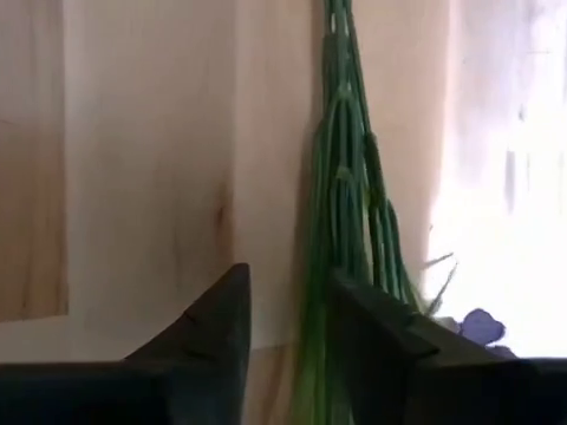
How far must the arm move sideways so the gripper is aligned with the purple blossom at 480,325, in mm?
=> right 91
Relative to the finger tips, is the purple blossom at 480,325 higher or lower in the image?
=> lower
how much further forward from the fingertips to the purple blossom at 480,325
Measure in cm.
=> 4.8
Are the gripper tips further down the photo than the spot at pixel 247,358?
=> no
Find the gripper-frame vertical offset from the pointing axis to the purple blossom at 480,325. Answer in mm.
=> down 53
